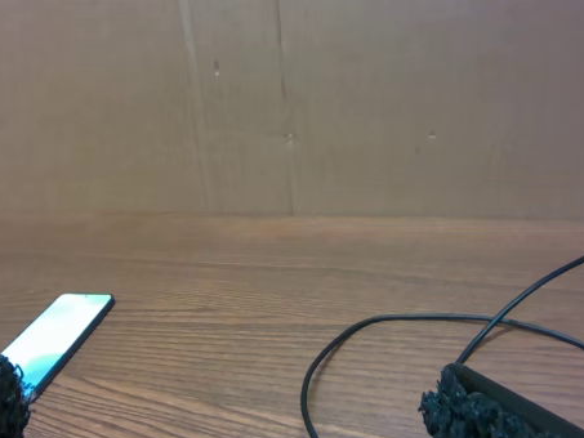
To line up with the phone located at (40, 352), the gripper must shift left.
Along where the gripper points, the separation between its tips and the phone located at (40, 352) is twenty-five centimetres.
